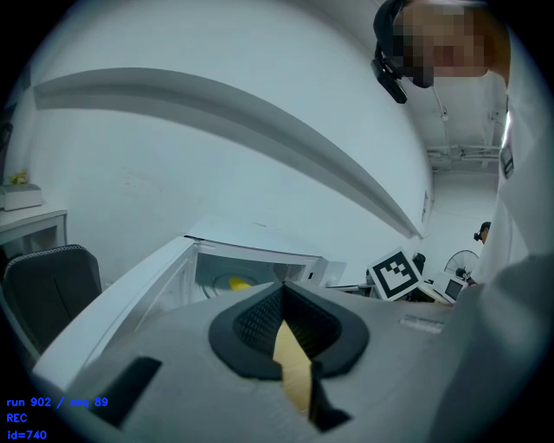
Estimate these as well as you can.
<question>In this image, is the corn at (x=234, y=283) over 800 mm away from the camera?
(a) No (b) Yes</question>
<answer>a</answer>
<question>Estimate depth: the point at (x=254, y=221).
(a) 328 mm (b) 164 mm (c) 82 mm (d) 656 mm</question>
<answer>d</answer>
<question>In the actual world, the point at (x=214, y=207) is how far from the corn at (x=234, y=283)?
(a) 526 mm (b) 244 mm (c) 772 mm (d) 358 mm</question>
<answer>d</answer>
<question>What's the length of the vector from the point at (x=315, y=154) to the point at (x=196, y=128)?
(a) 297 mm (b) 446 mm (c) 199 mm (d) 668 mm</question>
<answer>d</answer>
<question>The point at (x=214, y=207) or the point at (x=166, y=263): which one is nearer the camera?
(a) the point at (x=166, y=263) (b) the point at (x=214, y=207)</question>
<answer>a</answer>
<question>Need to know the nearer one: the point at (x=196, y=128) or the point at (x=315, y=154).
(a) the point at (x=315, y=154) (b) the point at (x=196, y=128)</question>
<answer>b</answer>
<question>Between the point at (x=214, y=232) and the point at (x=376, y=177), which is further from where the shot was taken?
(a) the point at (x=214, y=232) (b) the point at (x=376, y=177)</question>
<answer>b</answer>
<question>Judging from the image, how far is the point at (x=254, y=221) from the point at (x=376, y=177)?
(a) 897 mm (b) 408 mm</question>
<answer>a</answer>
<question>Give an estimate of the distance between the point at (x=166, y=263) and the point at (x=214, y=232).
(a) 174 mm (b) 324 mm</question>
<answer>a</answer>
